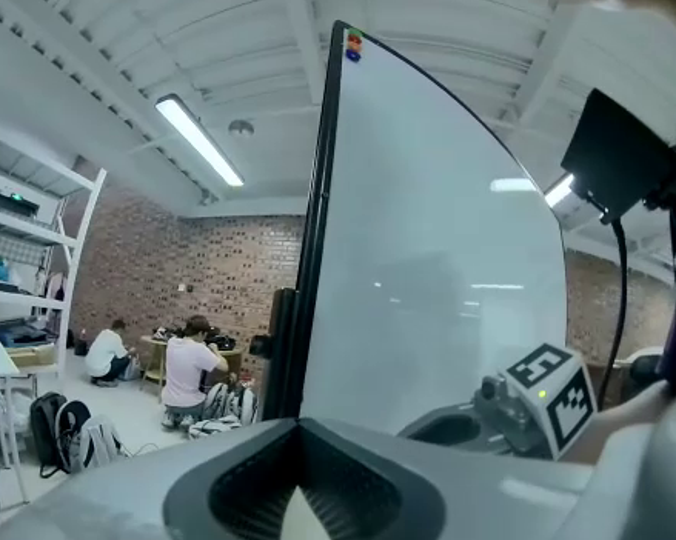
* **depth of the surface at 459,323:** 358 mm
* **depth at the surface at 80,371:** 1670 mm
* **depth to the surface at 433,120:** 422 mm
